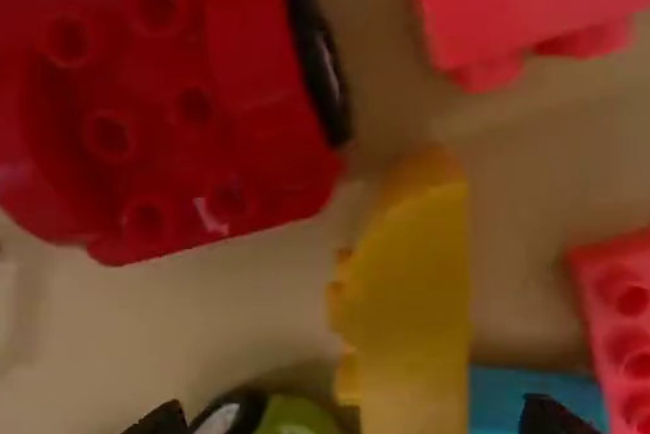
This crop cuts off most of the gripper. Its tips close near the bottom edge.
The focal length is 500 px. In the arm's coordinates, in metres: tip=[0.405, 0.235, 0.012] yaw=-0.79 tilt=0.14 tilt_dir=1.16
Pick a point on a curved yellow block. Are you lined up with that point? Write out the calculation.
Curved yellow block: pixel (414, 329)
Spot straight below the gripper: (357, 422)
Error right in the picture ≈ 0.011 m
Error up in the picture ≈ 0.021 m
Picture right, in the arm's axes = (cos(yaw), sin(yaw)) = (cos(-0.79), sin(-0.79)) = (0.704, -0.710)
Picture up, in the arm's axes = (-sin(yaw), cos(yaw)) = (0.710, 0.704)
Move = error right * picture right + error up * picture up = 0.011 * (0.704, -0.710) + 0.021 * (0.710, 0.704) = (0.023, 0.007) m
New position = tip + move = (0.405, 0.235) + (0.023, 0.007) = (0.428, 0.242) m
Distance to move = sqrt(0.023^2 + 0.007^2) = 0.024 m
Lined up (within 0.02 m)? 0.024 >= 0.02, so no
